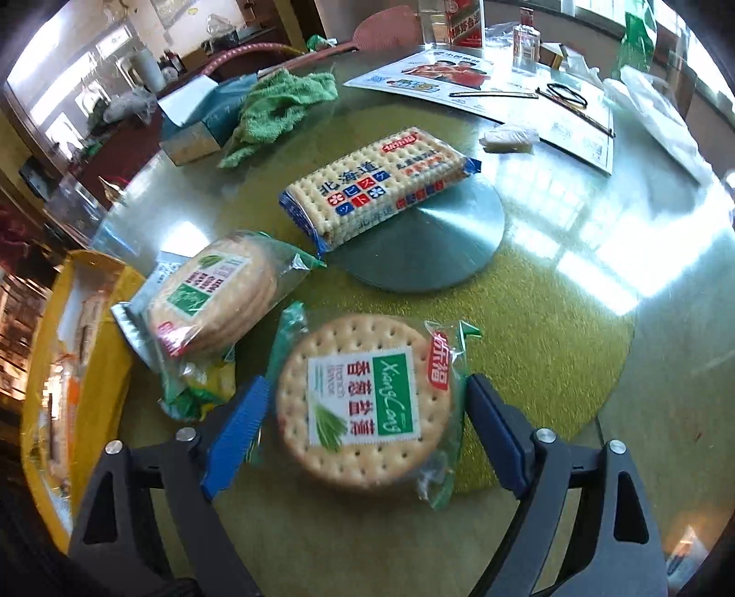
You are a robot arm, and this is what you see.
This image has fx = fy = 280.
Could you work out the distance between the surface at (226, 413) and the surface at (416, 427), in meters? Number only.
=> 0.069
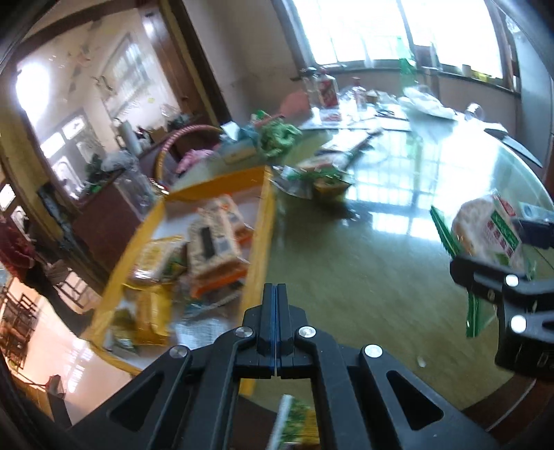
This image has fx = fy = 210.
Could you work out the distance between the surface at (338, 155) and the surface at (398, 283), in meters? Number only.
=> 0.212
